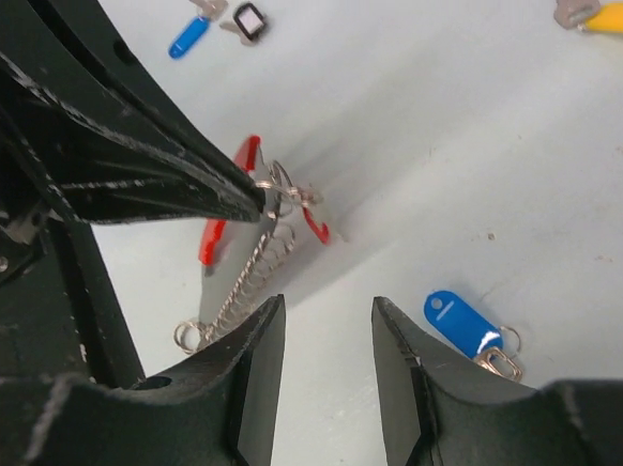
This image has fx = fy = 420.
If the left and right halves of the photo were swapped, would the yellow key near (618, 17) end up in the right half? No
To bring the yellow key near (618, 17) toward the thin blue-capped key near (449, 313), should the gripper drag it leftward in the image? Yes
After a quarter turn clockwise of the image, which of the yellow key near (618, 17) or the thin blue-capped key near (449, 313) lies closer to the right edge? The yellow key
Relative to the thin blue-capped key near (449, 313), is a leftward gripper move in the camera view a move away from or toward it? Away from
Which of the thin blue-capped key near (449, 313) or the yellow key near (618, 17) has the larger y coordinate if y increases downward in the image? The thin blue-capped key
